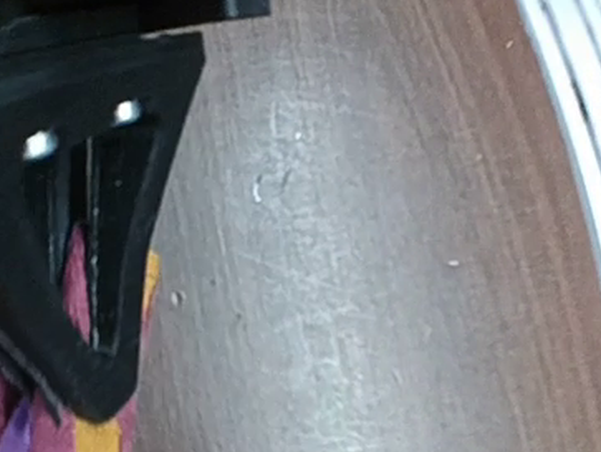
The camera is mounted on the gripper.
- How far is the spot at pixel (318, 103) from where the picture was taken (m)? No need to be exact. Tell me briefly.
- Estimated at 0.17 m.
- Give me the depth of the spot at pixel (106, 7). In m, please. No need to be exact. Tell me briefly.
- Approximately 0.08 m.
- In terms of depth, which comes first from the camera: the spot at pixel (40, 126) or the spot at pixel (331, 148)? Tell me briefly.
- Looks like the spot at pixel (40, 126).
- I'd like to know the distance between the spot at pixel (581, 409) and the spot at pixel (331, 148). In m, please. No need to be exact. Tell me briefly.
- ~0.13 m
